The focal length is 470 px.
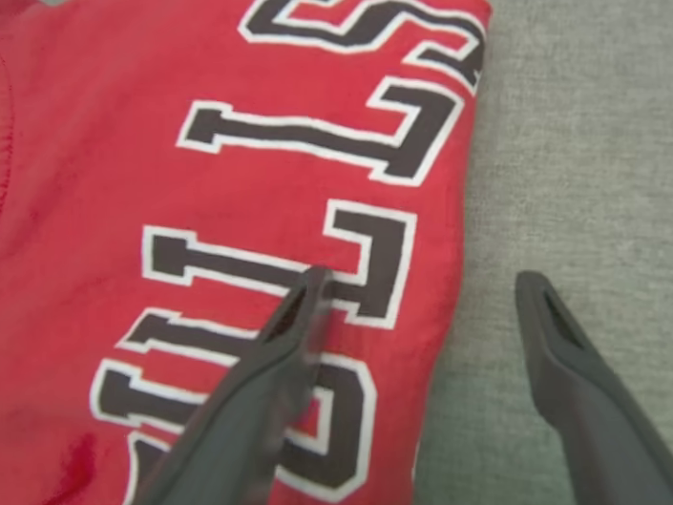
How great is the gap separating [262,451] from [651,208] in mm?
101

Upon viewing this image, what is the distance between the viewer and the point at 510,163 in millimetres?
119

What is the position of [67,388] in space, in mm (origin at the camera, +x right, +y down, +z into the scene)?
(-57, 29, 110)

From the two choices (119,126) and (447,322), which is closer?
(447,322)

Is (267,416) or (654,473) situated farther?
(267,416)

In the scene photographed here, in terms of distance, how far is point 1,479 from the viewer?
0.119 meters

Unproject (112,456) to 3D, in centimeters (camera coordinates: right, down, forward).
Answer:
(-5.0, 4.6, 11.5)

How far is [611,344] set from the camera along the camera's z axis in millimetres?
98

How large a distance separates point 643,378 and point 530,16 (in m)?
0.108

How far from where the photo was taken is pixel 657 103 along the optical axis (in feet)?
0.359

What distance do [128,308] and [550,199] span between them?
104 mm

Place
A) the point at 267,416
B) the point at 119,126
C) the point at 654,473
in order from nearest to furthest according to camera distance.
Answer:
the point at 654,473, the point at 267,416, the point at 119,126

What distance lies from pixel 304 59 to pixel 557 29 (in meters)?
0.076

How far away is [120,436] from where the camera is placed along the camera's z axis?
11.0 centimetres

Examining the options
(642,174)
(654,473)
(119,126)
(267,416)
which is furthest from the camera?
(119,126)

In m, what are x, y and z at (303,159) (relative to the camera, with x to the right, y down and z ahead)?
(-0.007, -0.021, 0.107)

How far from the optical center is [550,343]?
3.08 inches

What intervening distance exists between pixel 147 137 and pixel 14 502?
0.090 m

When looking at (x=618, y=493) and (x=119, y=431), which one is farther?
(x=119, y=431)

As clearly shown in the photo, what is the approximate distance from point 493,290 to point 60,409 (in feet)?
0.329

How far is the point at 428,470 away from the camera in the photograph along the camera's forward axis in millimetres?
106

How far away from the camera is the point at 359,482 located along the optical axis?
3.53 inches

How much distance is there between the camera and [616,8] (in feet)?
0.404
